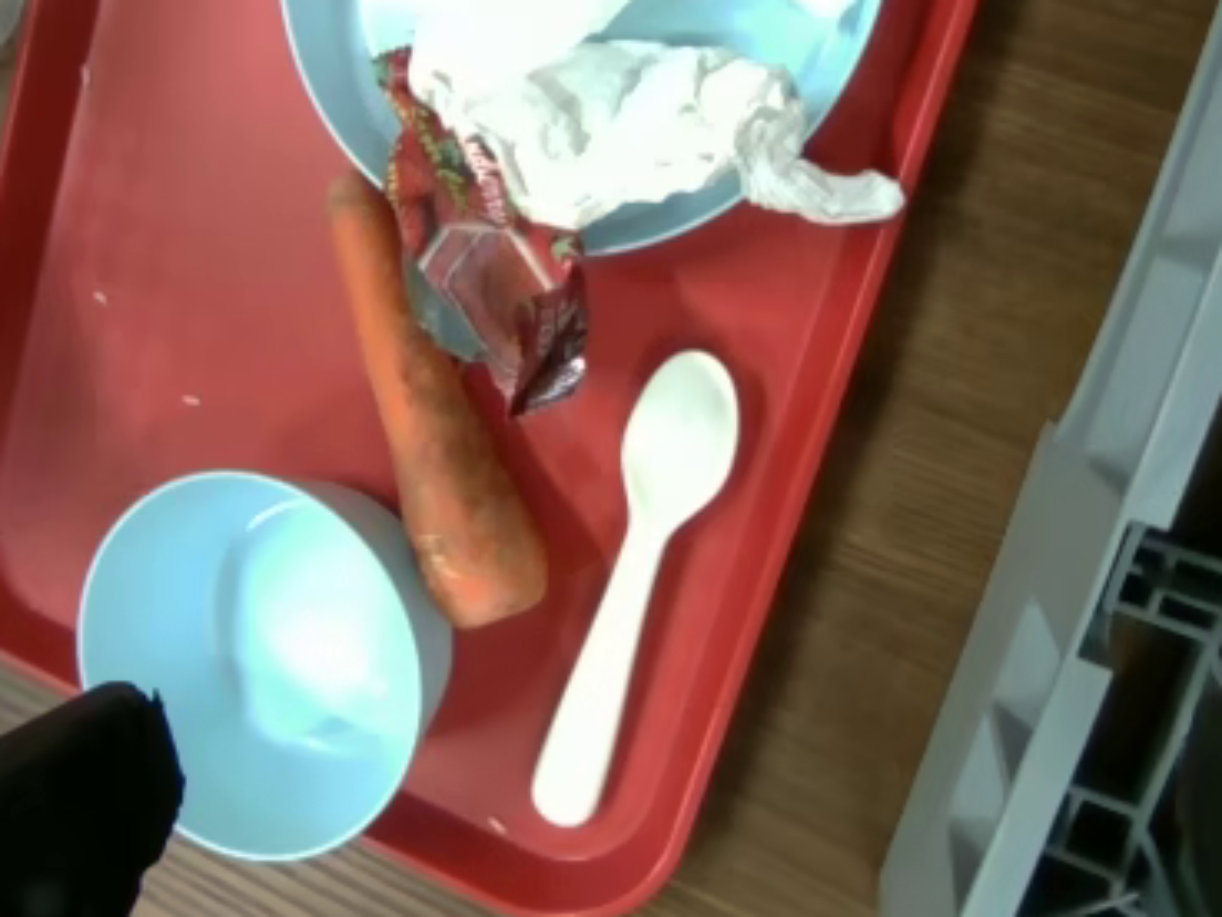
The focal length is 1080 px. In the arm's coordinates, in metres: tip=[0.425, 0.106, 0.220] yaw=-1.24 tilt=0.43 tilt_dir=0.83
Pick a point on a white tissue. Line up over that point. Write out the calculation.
White tissue: pixel (639, 117)
Going straight down, the gripper lands at: (842, 426)
Error right in the picture ~ -0.052 m
Error up in the picture ~ 0.086 m
Picture right, in the arm's axes = (cos(yaw), sin(yaw)) = (cos(-1.24), sin(-1.24)) = (0.325, -0.946)
Picture up, in the arm's axes = (-sin(yaw), cos(yaw)) = (0.946, 0.325)
Move = error right * picture right + error up * picture up = -0.052 * (0.325, -0.946) + 0.086 * (0.946, 0.325) = (0.064, 0.077) m
Goal = tip + move = (0.425, 0.106) + (0.064, 0.077) = (0.489, 0.183) m
Length of the move = sqrt(0.064**2 + 0.077**2) = 0.100 m
Lined up to begin with (within 0.02 m)? 0.100 >= 0.02, so no
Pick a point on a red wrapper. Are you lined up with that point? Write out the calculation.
Red wrapper: pixel (493, 260)
Going straight down, the gripper lands at: (842, 426)
Error right in the picture ~ -0.097 m
Error up in the picture ~ 0.048 m
Picture right, in the arm's axes = (cos(yaw), sin(yaw)) = (cos(-1.24), sin(-1.24)) = (0.325, -0.946)
Picture up, in the arm's axes = (-sin(yaw), cos(yaw)) = (0.946, 0.325)
Move = error right * picture right + error up * picture up = -0.097 * (0.325, -0.946) + 0.048 * (0.946, 0.325) = (0.014, 0.107) m
Goal = tip + move = (0.425, 0.106) + (0.014, 0.107) = (0.439, 0.213) m
Length of the move = sqrt(0.014**2 + 0.107**2) = 0.108 m
Lined up (within 0.02 m)? 0.108 >= 0.02, so no
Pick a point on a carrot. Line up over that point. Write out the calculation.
Carrot: pixel (463, 509)
Going straight down, the gripper lands at: (842, 426)
Error right in the picture ~ -0.106 m
Error up in the picture ~ -0.024 m
Picture right, in the arm's axes = (cos(yaw), sin(yaw)) = (cos(-1.24), sin(-1.24)) = (0.325, -0.946)
Picture up, in the arm's axes = (-sin(yaw), cos(yaw)) = (0.946, 0.325)
Move = error right * picture right + error up * picture up = -0.106 * (0.325, -0.946) + (-0.024) * (0.946, 0.325) = (-0.057, 0.092) m
Goal = tip + move = (0.425, 0.106) + (-0.057, 0.092) = (0.368, 0.198) m
Length of the move = sqrt((-0.057)**2 + 0.092**2) = 0.108 m
Lined up to begin with (within 0.02 m)? 0.108 >= 0.02, so no
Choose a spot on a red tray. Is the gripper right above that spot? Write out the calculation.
Red tray: pixel (154, 367)
Going straight down, the gripper lands at: (842, 426)
Error right in the picture ~ -0.239 m
Error up in the picture ~ 0.013 m
Picture right, in the arm's axes = (cos(yaw), sin(yaw)) = (cos(-1.24), sin(-1.24)) = (0.325, -0.946)
Picture up, in the arm's axes = (-sin(yaw), cos(yaw)) = (0.946, 0.325)
Move = error right * picture right + error up * picture up = -0.239 * (0.325, -0.946) + 0.013 * (0.946, 0.325) = (-0.065, 0.230) m
Goal = tip + move = (0.425, 0.106) + (-0.065, 0.230) = (0.360, 0.336) m
Length of the move = sqrt((-0.065)**2 + 0.230**2) = 0.239 m
Lined up (within 0.02 m)? 0.239 >= 0.02, so no
